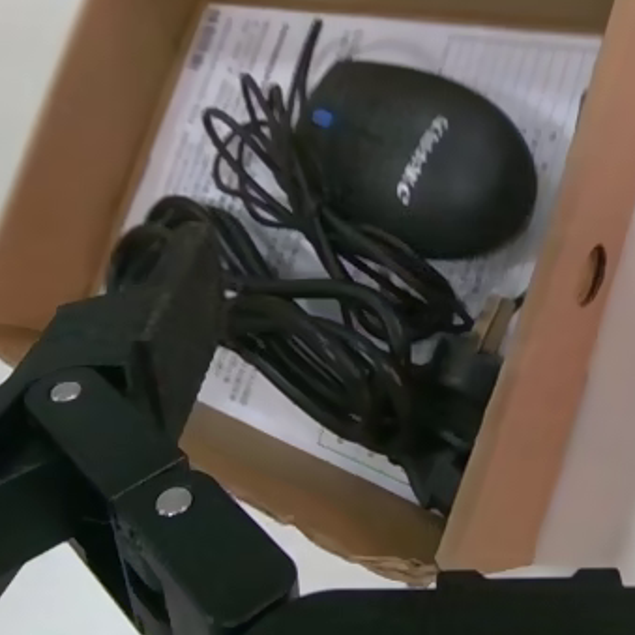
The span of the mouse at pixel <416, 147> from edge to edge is 0.053m.
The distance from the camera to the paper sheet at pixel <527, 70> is 0.291m.
